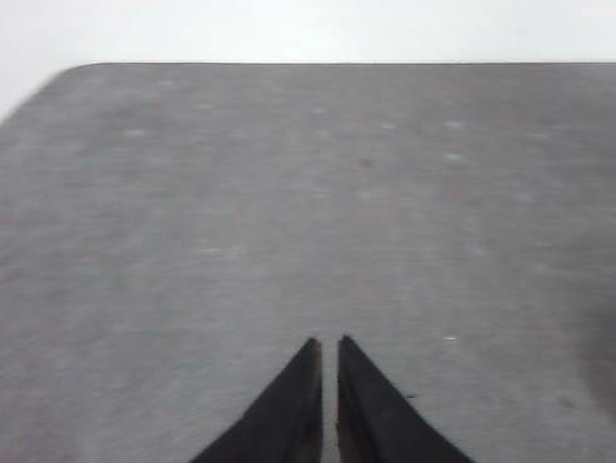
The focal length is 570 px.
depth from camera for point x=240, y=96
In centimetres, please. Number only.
61.3
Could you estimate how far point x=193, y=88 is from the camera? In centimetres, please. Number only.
63.6
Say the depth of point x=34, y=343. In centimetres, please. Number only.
30.7
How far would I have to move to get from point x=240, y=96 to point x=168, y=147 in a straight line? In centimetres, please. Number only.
13.5
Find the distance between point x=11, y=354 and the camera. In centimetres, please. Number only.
30.0
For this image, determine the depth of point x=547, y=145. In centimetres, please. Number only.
50.3
